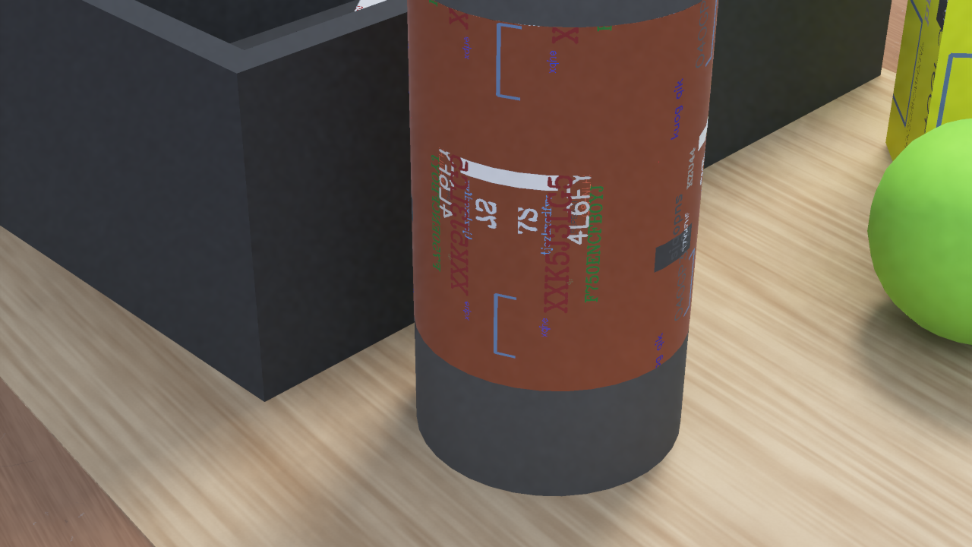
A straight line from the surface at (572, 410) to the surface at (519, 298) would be 4.2 cm long.
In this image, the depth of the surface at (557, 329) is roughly 44.6 cm.
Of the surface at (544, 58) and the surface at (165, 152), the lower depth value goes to the surface at (544, 58).
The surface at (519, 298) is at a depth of 44.2 cm.
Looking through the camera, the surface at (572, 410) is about 46.1 cm away.
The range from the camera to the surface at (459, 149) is 42.7 cm.
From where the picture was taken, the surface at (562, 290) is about 43.9 cm away.
